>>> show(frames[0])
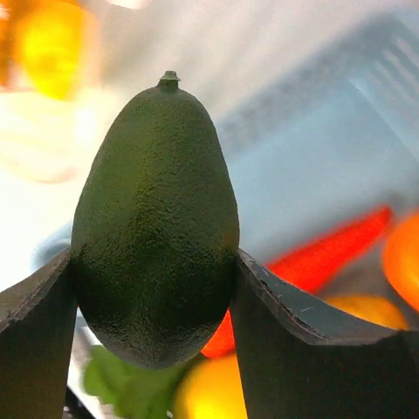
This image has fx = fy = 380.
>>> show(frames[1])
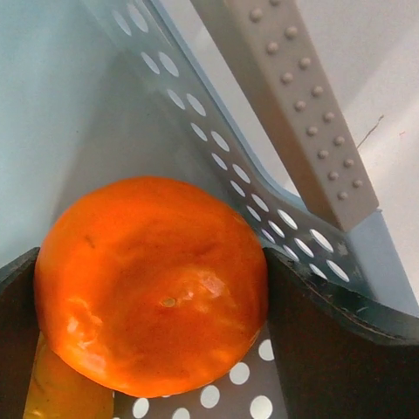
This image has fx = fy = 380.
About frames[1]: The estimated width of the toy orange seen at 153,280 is 7.1 centimetres.
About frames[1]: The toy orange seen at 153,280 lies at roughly 10.5 centimetres from the camera.
